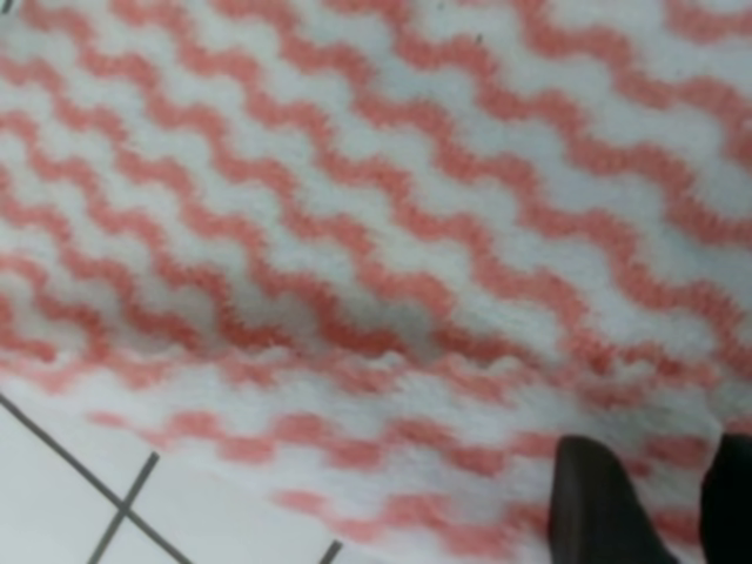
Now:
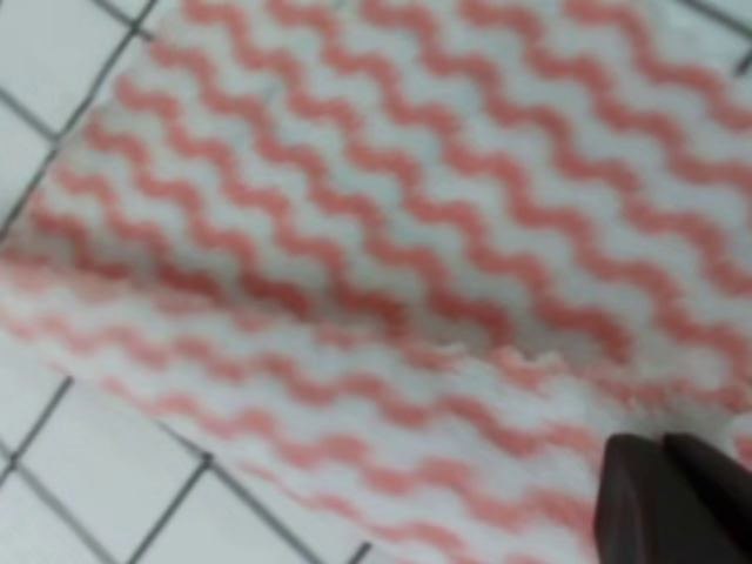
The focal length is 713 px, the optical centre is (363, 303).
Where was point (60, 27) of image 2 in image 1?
out of view
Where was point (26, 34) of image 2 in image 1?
out of view
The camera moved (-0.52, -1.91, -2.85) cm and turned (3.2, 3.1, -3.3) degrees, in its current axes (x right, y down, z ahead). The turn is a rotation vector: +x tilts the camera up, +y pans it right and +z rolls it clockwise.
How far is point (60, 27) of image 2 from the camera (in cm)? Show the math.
Match in image 1: out of view, so can't triangulate
Estimated depth ≈ 21.9 cm
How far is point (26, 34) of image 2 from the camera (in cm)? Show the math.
Match in image 1: out of view, so can't triangulate
Estimated depth ≈ 22.3 cm
